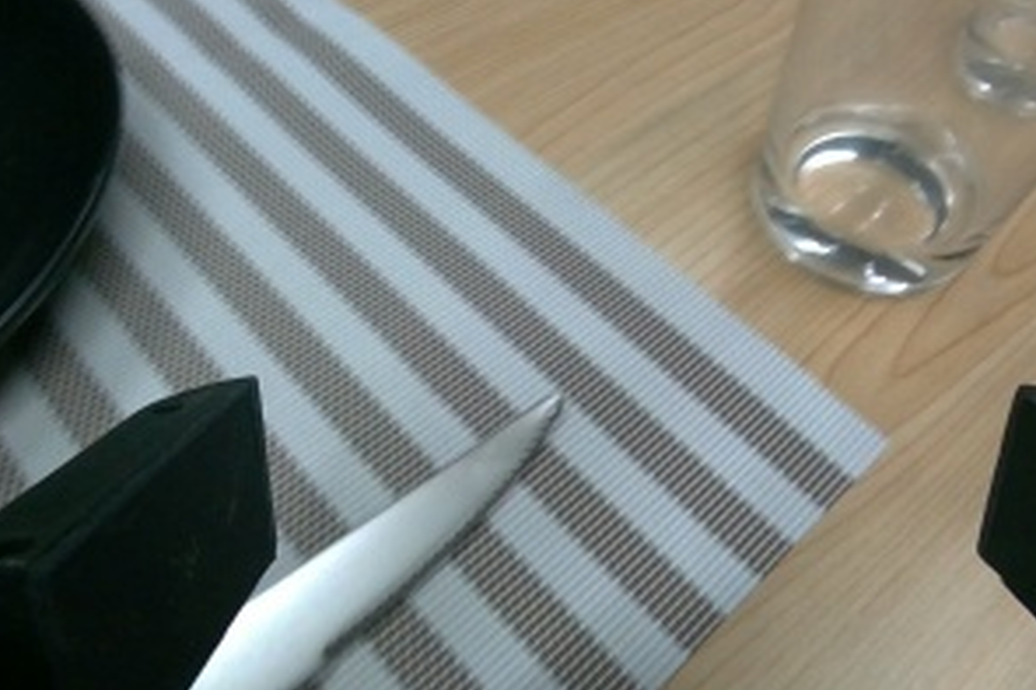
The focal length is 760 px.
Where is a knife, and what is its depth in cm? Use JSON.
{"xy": [313, 607], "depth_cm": 14.9}
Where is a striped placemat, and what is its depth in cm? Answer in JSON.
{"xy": [348, 253], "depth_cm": 20.0}
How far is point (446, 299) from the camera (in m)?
0.195
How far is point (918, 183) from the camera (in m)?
0.171
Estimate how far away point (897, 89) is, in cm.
15.6
